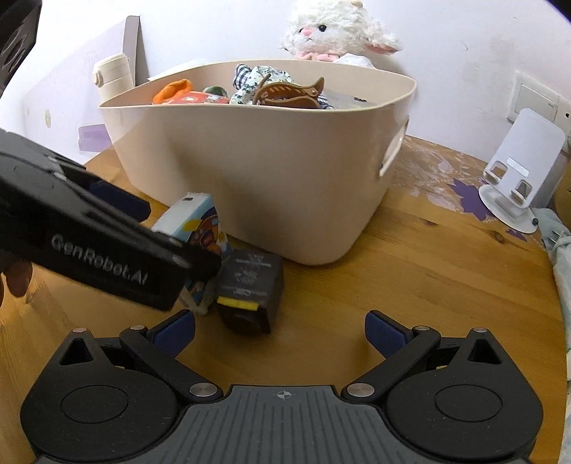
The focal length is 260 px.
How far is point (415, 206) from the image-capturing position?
249 millimetres

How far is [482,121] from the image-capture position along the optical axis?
30.1 cm

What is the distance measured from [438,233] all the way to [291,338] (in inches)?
6.64

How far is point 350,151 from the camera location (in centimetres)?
12.2

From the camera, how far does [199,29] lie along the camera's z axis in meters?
0.39

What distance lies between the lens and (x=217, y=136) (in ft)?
0.44

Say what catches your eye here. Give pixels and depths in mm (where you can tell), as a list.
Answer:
- pack (199, 220)
- bin (268, 172): 139 mm
- black box (249, 282): 153 mm
- white phone stand (517, 172)

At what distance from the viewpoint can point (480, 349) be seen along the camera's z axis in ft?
0.23

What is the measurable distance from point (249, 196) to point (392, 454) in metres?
0.15

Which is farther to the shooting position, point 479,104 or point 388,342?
point 479,104

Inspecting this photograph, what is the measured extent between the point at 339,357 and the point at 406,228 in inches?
5.43

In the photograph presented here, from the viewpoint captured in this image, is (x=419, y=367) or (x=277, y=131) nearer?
(x=419, y=367)

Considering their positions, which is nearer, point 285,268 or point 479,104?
point 285,268

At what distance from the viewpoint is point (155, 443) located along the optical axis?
1.48 inches

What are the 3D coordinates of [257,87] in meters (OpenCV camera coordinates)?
(-0.020, -0.129, 0.182)

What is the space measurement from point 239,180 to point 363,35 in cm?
27.8

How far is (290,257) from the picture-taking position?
19.2 cm

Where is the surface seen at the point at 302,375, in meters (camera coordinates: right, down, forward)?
(0.011, 0.071, 0.145)
